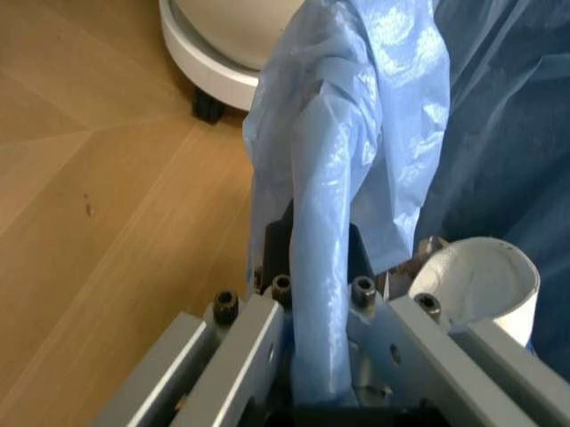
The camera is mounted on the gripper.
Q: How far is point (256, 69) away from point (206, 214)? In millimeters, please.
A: 195
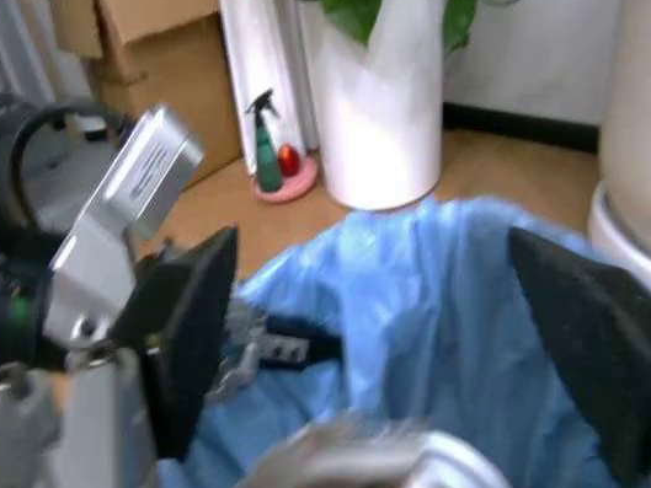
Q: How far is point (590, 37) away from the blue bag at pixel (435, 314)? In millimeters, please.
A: 1108
